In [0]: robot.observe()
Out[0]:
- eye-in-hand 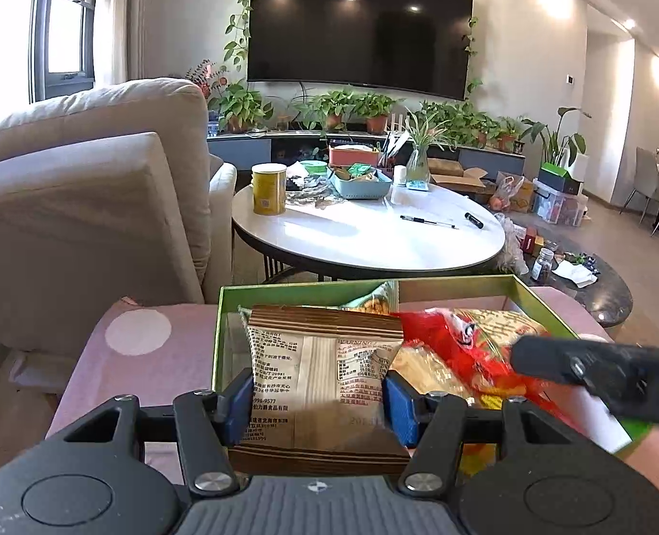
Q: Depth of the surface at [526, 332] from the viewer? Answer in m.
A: 0.231 m
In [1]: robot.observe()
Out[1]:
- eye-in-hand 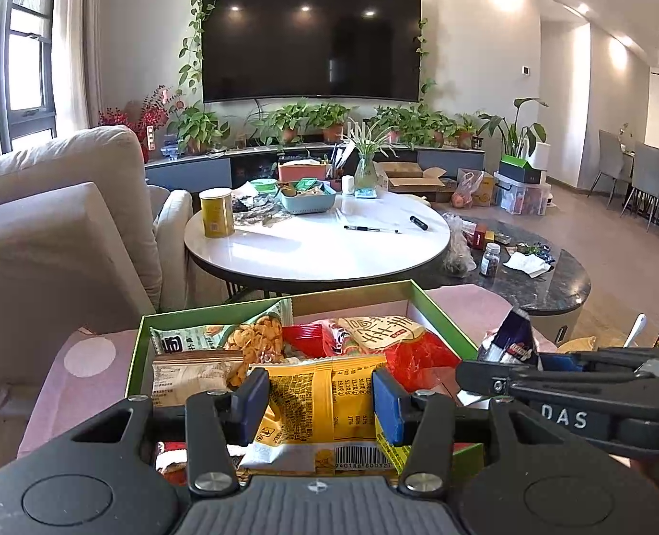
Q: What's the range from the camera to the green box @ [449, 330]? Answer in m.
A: 0.307 m
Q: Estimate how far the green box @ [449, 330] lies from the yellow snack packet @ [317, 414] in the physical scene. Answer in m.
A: 0.212 m
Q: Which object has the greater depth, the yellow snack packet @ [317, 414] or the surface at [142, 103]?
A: the surface at [142, 103]
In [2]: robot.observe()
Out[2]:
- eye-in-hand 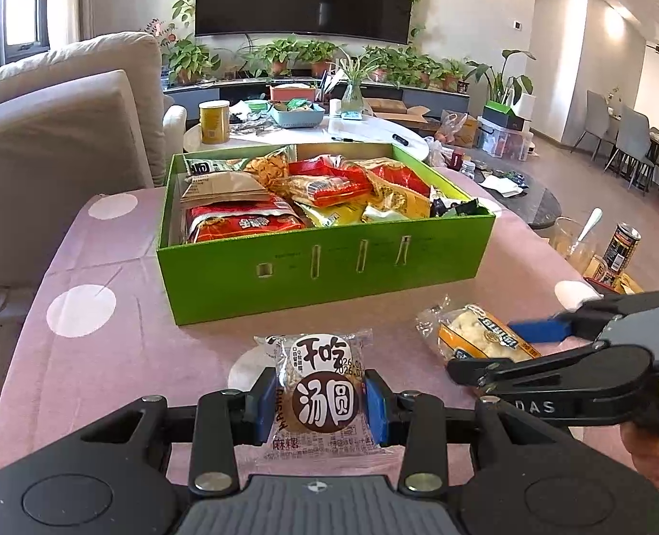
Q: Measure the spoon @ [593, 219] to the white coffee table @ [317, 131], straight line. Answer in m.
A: 0.826 m
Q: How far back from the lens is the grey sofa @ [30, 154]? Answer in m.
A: 0.389 m
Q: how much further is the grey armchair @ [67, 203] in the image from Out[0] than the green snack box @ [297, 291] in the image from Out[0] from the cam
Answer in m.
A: 0.043 m
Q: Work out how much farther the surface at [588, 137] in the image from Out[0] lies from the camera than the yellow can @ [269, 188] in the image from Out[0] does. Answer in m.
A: 2.113 m
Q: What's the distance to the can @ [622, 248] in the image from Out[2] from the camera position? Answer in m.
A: 0.463 m
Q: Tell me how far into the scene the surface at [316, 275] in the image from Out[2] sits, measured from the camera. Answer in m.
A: 0.267 m
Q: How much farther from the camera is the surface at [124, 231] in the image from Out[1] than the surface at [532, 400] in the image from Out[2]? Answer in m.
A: 0.377 m
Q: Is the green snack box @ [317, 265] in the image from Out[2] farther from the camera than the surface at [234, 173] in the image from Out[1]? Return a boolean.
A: false
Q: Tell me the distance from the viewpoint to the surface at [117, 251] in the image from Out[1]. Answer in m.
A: 0.457 m
